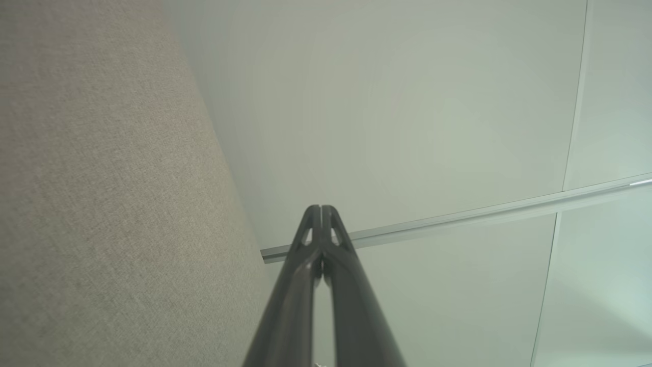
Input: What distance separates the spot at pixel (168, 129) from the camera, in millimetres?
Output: 250
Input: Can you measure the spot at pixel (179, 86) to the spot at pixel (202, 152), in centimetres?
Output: 8.1
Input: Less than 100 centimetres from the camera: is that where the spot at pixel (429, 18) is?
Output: yep
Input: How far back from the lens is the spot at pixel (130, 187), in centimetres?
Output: 18.6
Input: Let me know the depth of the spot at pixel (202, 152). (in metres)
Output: 0.313
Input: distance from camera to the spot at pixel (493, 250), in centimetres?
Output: 85.7
